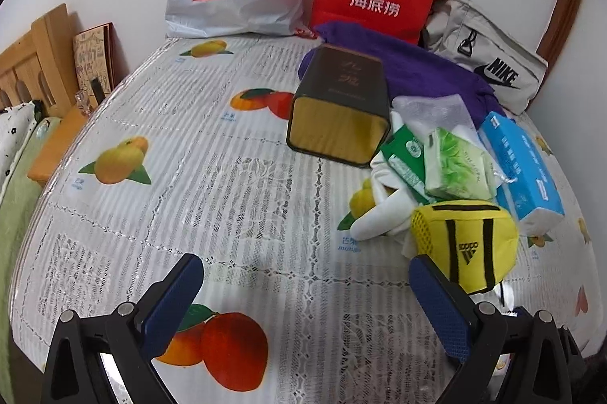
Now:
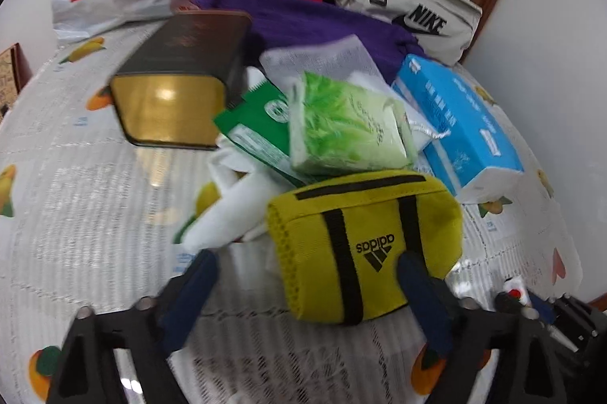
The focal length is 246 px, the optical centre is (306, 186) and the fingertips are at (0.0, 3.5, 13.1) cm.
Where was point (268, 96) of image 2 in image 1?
[407, 137]
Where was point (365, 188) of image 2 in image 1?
[467, 210]
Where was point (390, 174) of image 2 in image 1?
[480, 203]
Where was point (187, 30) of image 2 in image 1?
[344, 68]
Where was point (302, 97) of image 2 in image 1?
[438, 145]
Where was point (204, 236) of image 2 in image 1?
[368, 227]
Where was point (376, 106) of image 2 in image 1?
[475, 156]
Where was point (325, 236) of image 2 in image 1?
[446, 235]
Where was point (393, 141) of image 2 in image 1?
[484, 181]
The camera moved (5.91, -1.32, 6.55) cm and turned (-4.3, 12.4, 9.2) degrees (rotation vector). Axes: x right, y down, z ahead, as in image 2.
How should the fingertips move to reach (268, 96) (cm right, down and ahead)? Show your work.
Same point in image 1: (407, 137)
Lens distortion: too large to triangulate
Estimated depth: about 14.8 cm
Right of the camera: about -2.4 cm
Down from the camera: about -5.7 cm
From the fingertips = (right, down, depth) - fingertips = (-2.4, -5.7, 14.8) - (0.0, 3.5, 13.1) = (-2.4, -9.2, 1.7) cm
Would the fingertips close on that exact spot? no
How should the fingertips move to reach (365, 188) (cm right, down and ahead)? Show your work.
Same point in image 1: (467, 210)
Lens distortion: too large to triangulate
Estimated depth: about 12.4 cm
Right of the camera = (x - centre x) * depth / focal length = (365 - 306) * 12.4 / 246 = 3.0 cm
Down from the camera = (y - centre y) * depth / focal length = (188 - 186) * 12.4 / 246 = 0.1 cm
From the fingertips = (right, down, depth) - fingertips = (3.0, 0.1, 12.4) - (0.0, 3.5, 13.1) = (3.0, -3.4, -0.7) cm
Would the fingertips close on that exact spot? no
